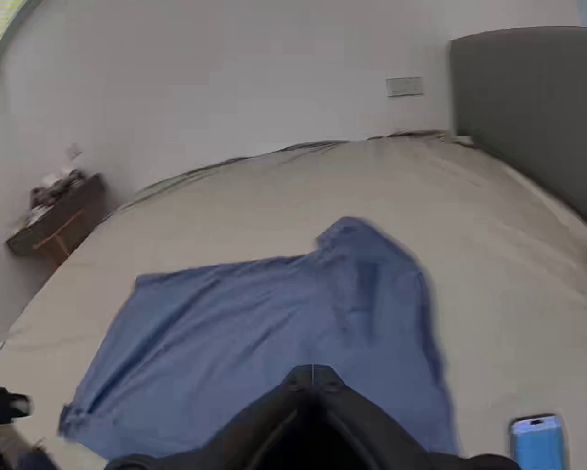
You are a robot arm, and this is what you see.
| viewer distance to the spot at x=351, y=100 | 1187mm |
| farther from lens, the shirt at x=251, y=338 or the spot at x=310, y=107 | the spot at x=310, y=107 |
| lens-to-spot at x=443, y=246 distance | 473mm |
